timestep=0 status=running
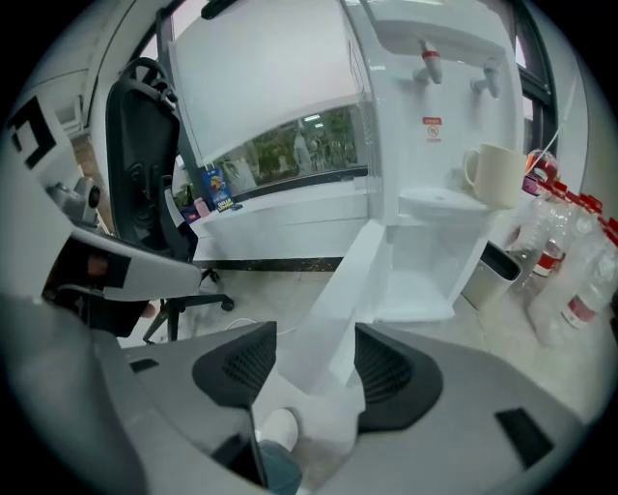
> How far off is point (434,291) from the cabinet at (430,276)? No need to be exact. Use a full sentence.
The distance of the cabinet at (430,276) from point (434,291) is about 7 centimeters.
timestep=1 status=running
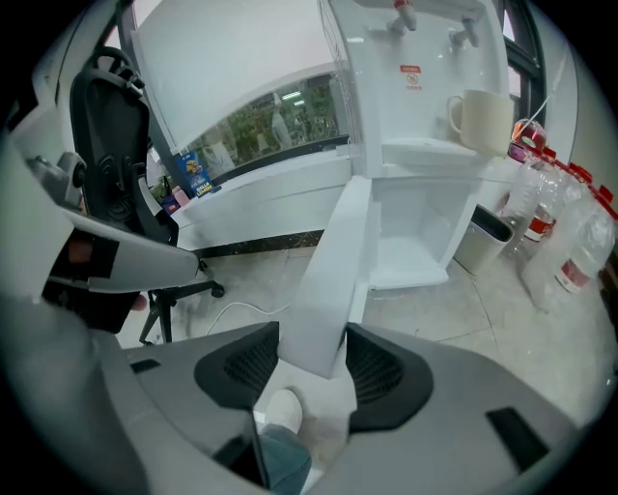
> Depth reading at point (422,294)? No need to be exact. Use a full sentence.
In camera coordinates, point (422,294) has a depth of 43 centimeters.
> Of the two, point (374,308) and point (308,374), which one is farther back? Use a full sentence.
Of point (374,308) and point (308,374), the one with the larger depth is point (374,308).
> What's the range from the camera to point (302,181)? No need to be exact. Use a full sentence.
In this image, the depth of point (302,181) is roughly 52 centimeters.
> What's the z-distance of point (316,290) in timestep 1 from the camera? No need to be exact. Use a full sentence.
The distance between the lens and point (316,290) in timestep 1 is 10 centimeters.
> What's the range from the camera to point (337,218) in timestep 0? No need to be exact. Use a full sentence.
The camera is separated from point (337,218) in timestep 0 by 57 centimeters.
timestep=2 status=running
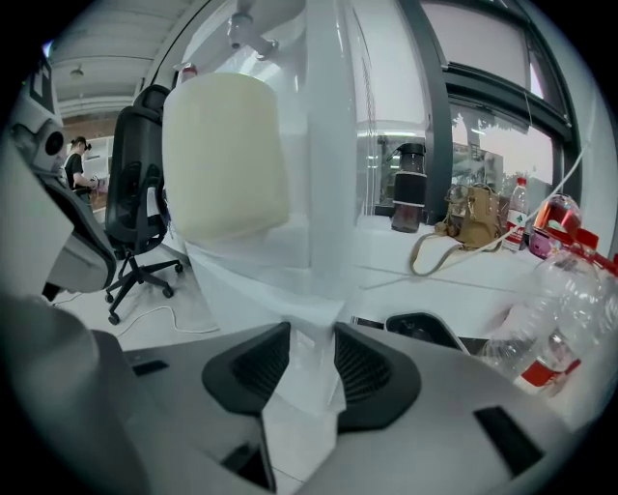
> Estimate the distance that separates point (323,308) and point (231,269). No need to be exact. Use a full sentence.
Measured in 3D, the distance from point (323,308) to point (231,269) is 11 centimeters.
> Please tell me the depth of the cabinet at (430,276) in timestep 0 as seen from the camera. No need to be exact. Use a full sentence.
The camera is separated from the cabinet at (430,276) in timestep 0 by 48 centimeters.
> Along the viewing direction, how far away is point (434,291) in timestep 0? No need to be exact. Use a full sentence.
The picture puts point (434,291) in timestep 0 at a depth of 43 centimeters.
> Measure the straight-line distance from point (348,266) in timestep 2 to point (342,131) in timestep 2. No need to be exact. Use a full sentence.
The direct distance between point (348,266) in timestep 2 and point (342,131) in timestep 2 works out to 9 centimeters.
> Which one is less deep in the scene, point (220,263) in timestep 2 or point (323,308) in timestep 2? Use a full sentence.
Between point (323,308) in timestep 2 and point (220,263) in timestep 2, the nearer to the camera turns out to be point (323,308) in timestep 2.
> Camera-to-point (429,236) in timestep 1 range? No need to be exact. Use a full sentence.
From the lens, point (429,236) in timestep 1 is about 44 centimeters away.
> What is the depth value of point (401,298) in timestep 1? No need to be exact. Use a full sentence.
The distance from the camera to point (401,298) in timestep 1 comes out to 44 centimeters.
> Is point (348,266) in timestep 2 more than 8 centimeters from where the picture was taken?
Yes.
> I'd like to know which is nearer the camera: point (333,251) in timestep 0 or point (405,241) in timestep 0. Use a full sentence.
For point (333,251) in timestep 0 versus point (405,241) in timestep 0, closer to the camera is point (405,241) in timestep 0.
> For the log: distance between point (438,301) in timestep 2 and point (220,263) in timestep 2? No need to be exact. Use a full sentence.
Going straight from point (438,301) in timestep 2 to point (220,263) in timestep 2 covers 52 centimeters.
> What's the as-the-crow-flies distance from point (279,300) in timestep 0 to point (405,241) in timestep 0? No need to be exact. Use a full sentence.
The 3D distance between point (279,300) in timestep 0 and point (405,241) in timestep 0 comes to 60 centimeters.
